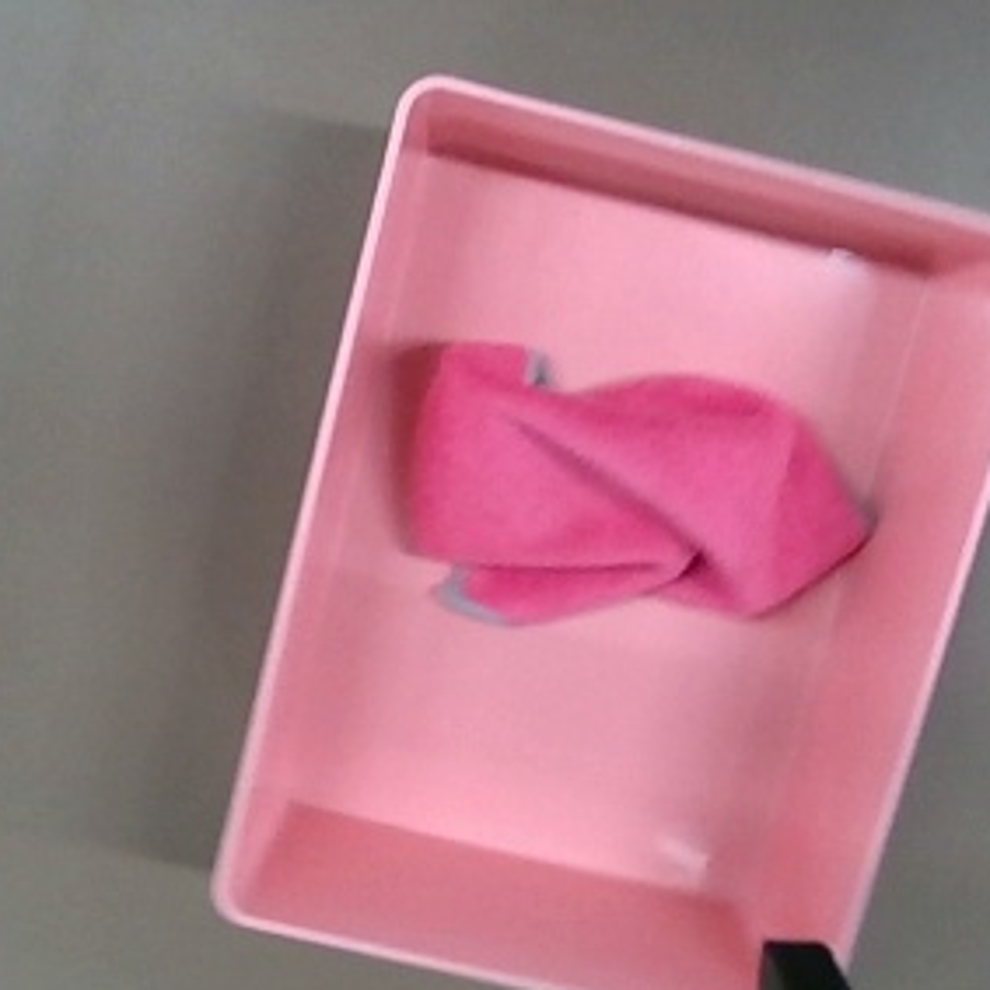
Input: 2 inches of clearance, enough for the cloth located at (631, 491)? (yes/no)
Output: no
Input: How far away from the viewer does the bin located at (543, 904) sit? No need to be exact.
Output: about 23 inches
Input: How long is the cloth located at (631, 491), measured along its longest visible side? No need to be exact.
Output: about 8 inches
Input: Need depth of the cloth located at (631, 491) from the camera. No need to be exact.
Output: about 21 inches
